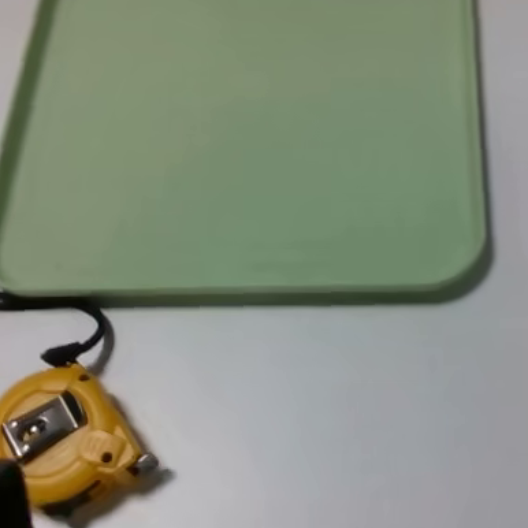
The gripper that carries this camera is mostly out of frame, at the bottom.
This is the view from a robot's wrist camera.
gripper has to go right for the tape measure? no
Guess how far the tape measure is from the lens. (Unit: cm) roughly 37.0 centimetres
